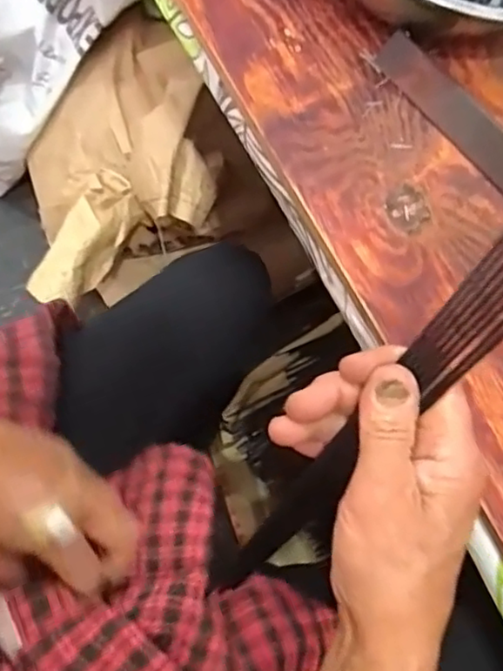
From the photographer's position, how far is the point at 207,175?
72.1 centimetres

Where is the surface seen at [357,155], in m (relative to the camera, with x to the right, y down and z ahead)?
(0.069, -0.116, 0.417)

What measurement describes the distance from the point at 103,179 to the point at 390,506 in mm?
723

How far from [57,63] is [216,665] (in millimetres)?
887

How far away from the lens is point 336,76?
0.438m

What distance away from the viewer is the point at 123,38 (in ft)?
3.090

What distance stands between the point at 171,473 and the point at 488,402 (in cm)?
21.4

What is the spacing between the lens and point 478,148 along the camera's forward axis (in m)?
0.421

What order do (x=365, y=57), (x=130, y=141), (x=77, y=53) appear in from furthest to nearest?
(x=77, y=53), (x=130, y=141), (x=365, y=57)

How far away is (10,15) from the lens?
3.213 ft

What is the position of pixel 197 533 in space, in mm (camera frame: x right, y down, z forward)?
(-35, 129, 410)

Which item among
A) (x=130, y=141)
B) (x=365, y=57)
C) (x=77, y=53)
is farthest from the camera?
(x=77, y=53)

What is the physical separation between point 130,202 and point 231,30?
0.454m

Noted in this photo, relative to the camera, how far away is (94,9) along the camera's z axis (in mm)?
895

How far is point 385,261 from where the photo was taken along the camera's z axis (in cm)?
39.2

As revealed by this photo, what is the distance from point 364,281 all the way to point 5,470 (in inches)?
9.18

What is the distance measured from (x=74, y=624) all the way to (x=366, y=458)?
197mm

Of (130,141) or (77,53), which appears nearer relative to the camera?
(130,141)

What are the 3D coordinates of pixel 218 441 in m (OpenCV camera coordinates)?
(-0.057, 0.186, 1.110)

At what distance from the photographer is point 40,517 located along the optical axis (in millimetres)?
350

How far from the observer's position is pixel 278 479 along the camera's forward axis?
42.15 inches
